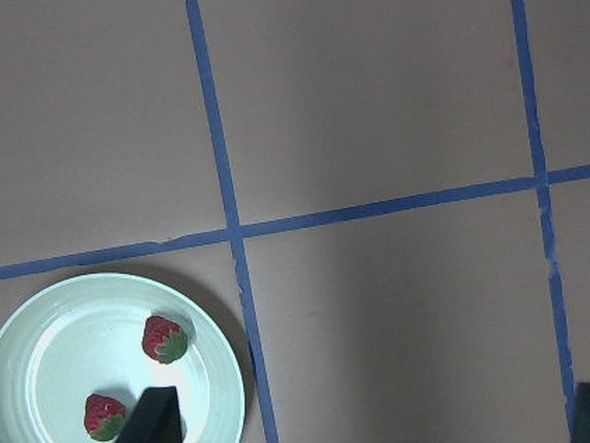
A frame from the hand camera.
Q: Where is the plate at 70,344 left-right relative to the gripper fingers, and how far, in inches? Just the number. Count right as positive.
A: -8.6
Q: After going 30 in forward, am I still short of the plate at 70,344? Write 1 for yes and 0 for no.
A: 0
